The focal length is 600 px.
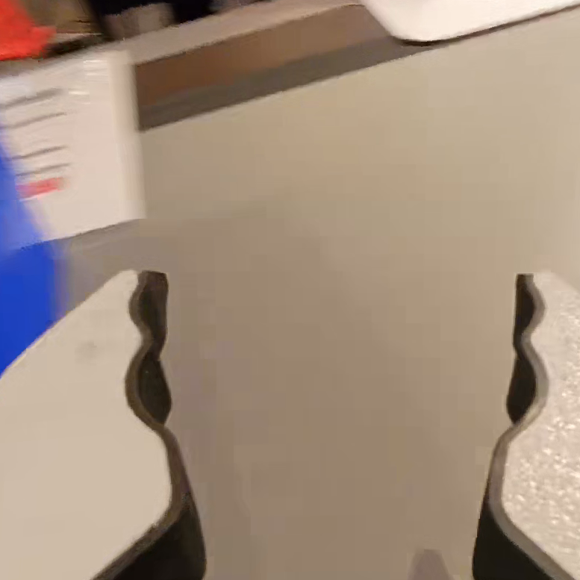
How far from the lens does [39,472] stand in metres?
0.079

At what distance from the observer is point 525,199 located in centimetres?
32.3

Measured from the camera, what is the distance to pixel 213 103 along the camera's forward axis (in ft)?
1.577

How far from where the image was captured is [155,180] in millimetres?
418

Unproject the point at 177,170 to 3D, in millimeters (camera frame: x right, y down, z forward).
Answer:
(-74, -80, 421)

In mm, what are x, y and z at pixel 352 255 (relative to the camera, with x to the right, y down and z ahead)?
(35, -18, 321)

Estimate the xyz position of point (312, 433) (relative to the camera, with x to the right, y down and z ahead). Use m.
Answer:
(0.010, 0.060, 0.249)

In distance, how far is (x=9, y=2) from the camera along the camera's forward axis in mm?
3173

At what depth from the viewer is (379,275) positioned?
307 mm

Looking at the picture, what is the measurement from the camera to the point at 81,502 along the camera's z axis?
0.245 feet

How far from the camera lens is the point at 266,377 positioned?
0.905 ft

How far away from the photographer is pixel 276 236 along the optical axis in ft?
1.140
